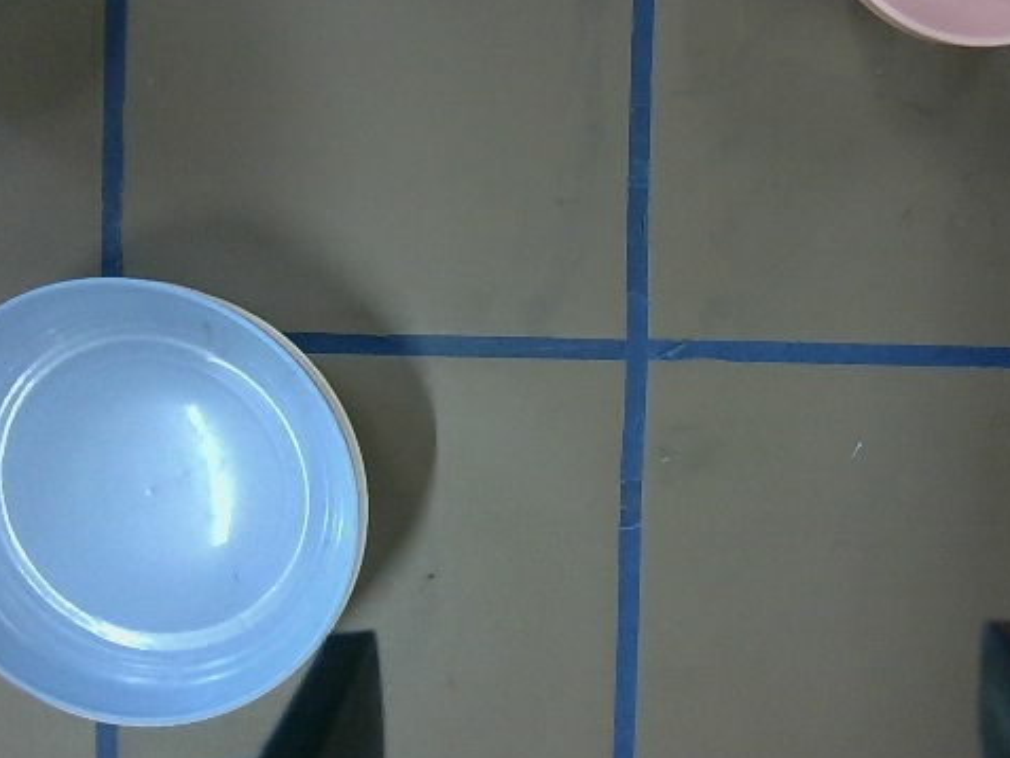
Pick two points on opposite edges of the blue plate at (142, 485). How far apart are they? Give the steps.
Real size ≈ 20.3 cm
Opposite edges: (142, 282), (142, 723)
Size in the image = 723 - 282 = 441 px
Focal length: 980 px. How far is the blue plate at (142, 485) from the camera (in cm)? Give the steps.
Depth = focal length × real size / size in the image = 980 × 20.3 / 441 = 45.1 cm
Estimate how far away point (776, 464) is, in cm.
46.4
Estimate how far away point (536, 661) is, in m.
0.47
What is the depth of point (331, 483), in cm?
44.9
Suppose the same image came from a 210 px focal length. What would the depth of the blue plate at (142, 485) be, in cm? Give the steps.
Depth = focal length × real size / size in the image = 210 × 20.3 / 441 = 9.7 cm
